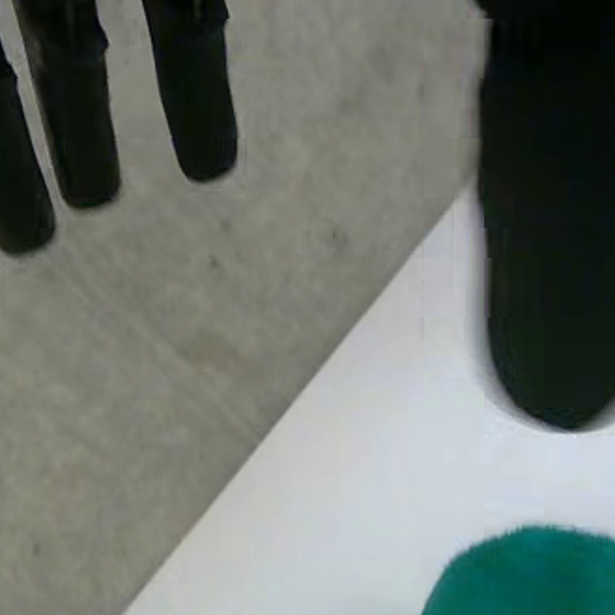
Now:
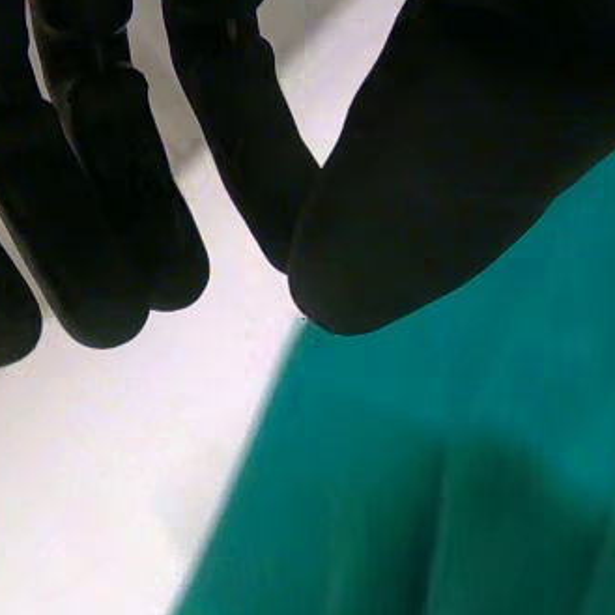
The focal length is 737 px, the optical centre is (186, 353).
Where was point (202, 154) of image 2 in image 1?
[276, 425]
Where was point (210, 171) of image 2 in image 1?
[289, 445]
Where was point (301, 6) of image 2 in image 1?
[358, 275]
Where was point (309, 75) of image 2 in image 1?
[378, 342]
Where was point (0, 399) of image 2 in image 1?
out of view
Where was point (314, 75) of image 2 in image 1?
[384, 342]
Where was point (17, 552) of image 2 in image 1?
out of view
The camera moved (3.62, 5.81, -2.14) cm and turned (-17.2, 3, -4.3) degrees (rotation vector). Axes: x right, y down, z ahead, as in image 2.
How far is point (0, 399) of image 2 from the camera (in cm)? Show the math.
Match in image 1: out of view, so can't triangulate
Depth ≈ 65.9 cm
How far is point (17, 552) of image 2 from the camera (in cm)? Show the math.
Match in image 1: out of view, so can't triangulate
Depth ≈ 45.3 cm
